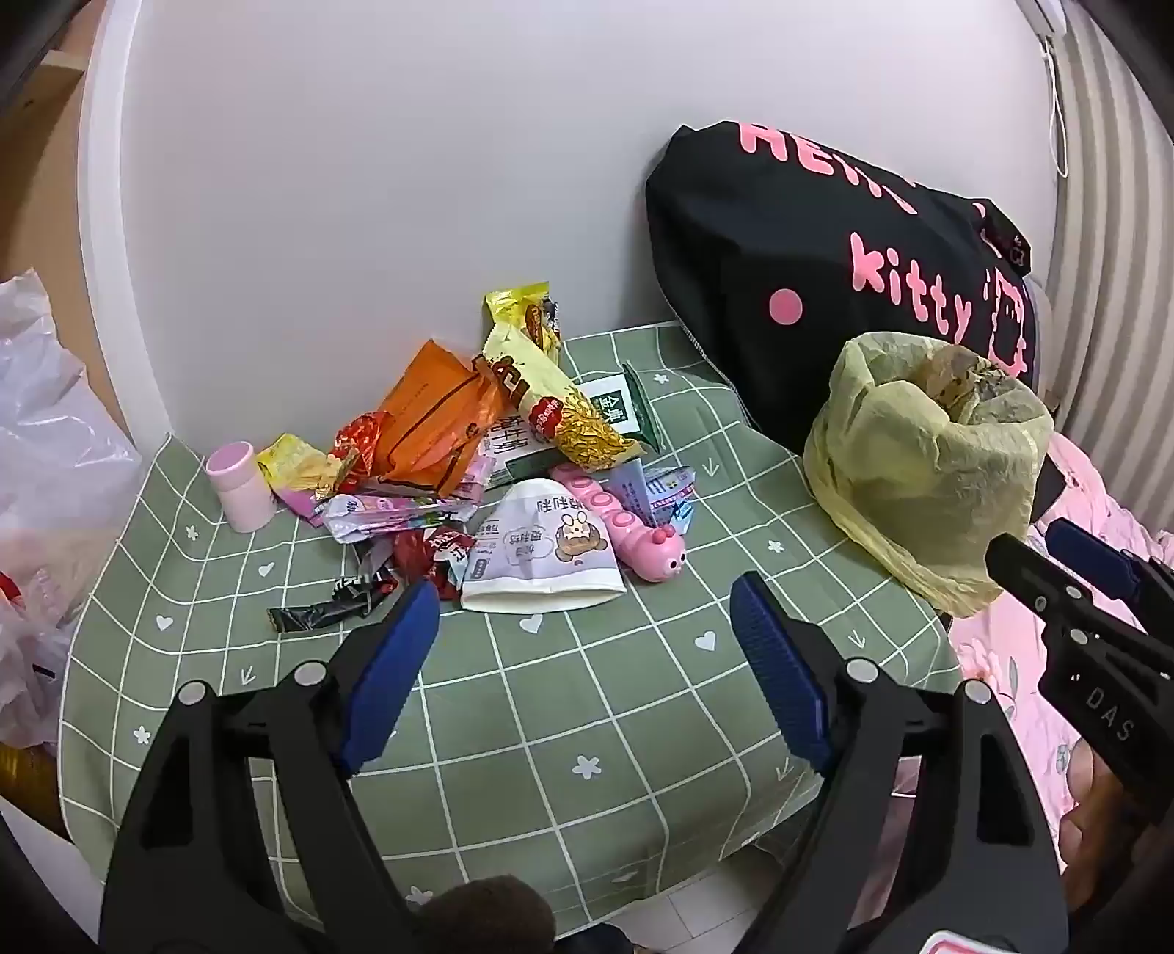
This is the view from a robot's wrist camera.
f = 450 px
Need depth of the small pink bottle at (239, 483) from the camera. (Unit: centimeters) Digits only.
27.2
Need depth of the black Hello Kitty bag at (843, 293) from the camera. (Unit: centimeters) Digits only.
28.1
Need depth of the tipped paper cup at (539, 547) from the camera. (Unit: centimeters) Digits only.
25.9
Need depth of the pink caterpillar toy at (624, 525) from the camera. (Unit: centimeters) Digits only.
27.7
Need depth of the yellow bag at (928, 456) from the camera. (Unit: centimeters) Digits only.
19.0
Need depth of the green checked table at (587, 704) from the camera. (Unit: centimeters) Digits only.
19.6
